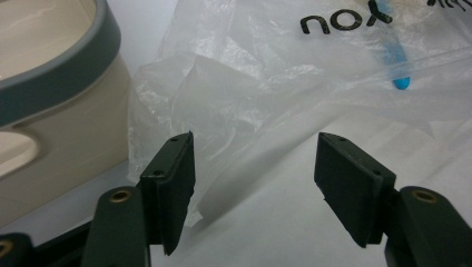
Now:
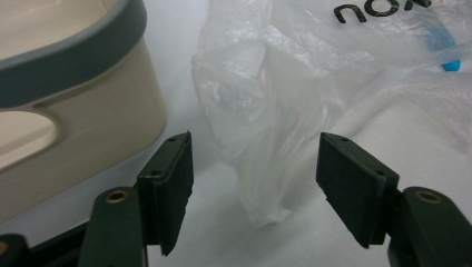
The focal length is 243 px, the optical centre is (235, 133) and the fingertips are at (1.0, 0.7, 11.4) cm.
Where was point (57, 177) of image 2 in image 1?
[42, 189]
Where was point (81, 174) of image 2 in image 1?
[66, 184]
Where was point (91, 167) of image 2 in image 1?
[76, 178]
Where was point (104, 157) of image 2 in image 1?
[87, 168]
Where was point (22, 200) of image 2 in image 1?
[9, 212]
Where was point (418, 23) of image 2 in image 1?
[376, 39]
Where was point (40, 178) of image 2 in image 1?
[25, 190]
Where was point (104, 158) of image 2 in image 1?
[87, 169]
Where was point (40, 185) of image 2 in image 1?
[26, 197]
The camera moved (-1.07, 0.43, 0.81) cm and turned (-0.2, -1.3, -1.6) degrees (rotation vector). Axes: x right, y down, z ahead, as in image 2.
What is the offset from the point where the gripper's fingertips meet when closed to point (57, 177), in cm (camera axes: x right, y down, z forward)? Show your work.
Same point in image 1: (42, 189)
Lens distortion: small
Without the rotation = (42, 189) rotated by (0.2, 1.3, 1.6) degrees = (50, 182)
Shift in x = 50 - 57 = -7 px, too small to triangulate
Depth ~ 12.9 cm
Right of the camera ~ -9.6 cm
Down from the camera ~ 2.3 cm
From the fingertips = (right, down, depth) - fingertips = (-9.6, 2.3, 12.9) - (1.0, 0.7, 11.4) = (-10.6, 1.6, 1.5) cm
Is that point where the fingertips would close? no
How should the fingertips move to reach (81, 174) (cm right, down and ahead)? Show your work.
Same point in image 1: (66, 184)
Lens distortion: small
Without the rotation = (66, 184) rotated by (0.2, 1.3, 1.6) degrees = (73, 178)
Shift in x = 73 - 81 = -8 px, too small to triangulate
Depth ~ 13.9 cm
Right of the camera = (x - centre x) * depth / focal length = (81 - 235) * 13.9 / 243 = -8.8 cm
Down from the camera = (y - centre y) * depth / focal length = (174 - 133) * 13.9 / 243 = 2.3 cm
From the fingertips = (right, down, depth) - fingertips = (-8.8, 2.3, 13.9) - (1.0, 0.7, 11.4) = (-9.8, 1.6, 2.5) cm
Is that point where the fingertips would close? no
